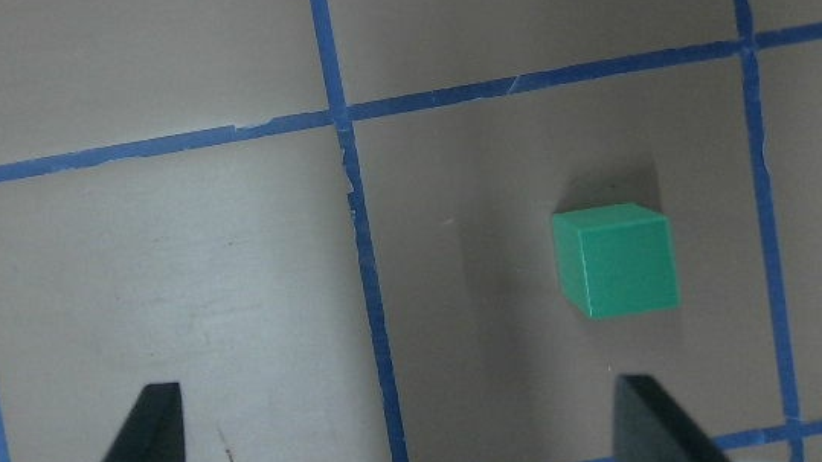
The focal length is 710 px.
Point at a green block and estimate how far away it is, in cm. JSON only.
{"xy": [616, 267], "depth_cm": 36.8}
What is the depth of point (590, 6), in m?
0.409
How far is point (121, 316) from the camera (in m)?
0.422
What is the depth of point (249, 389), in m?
0.425
